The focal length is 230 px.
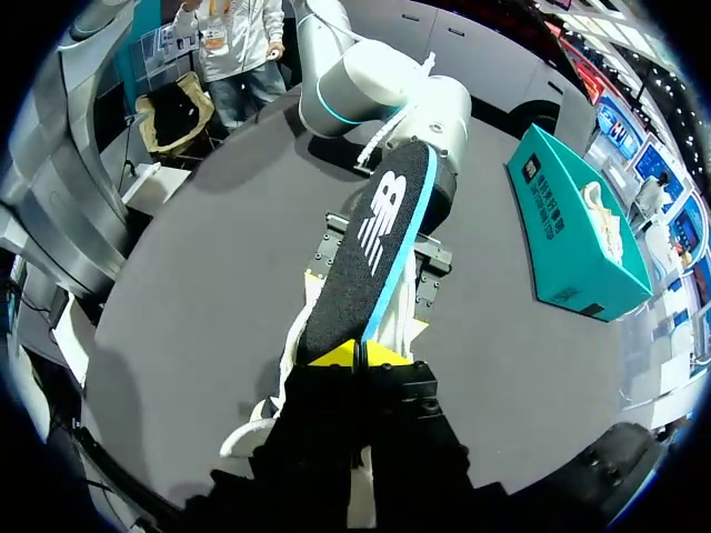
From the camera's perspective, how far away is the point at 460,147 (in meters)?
0.240

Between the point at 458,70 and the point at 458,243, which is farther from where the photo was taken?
the point at 458,70

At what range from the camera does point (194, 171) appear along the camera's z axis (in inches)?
12.97

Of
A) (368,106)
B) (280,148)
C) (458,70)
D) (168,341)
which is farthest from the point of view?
(458,70)

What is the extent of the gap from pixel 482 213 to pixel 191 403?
49.4 cm

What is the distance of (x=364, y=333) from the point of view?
111 mm

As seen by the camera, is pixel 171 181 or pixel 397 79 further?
pixel 171 181

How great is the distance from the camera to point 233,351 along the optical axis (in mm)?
206

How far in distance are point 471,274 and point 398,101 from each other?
245 millimetres

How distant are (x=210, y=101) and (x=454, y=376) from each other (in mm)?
1938

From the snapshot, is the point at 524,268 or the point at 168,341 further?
the point at 524,268

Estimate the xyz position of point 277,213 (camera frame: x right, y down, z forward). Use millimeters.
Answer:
(-113, -57, 302)

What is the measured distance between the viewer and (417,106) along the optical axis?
24.2 centimetres

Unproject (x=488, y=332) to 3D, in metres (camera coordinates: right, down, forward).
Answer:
(0.160, 0.096, 0.254)

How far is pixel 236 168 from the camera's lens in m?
0.341

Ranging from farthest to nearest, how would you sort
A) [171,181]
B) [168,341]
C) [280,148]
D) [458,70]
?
[458,70] → [171,181] → [280,148] → [168,341]

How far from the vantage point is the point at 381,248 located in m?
0.127

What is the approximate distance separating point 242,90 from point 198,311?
1.174 m

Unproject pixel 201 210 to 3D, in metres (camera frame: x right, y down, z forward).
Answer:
(-0.236, -0.067, 0.289)

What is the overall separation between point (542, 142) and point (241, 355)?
59.9 centimetres

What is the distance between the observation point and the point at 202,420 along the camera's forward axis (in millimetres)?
158

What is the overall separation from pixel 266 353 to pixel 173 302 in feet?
0.453

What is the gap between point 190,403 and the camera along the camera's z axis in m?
0.164
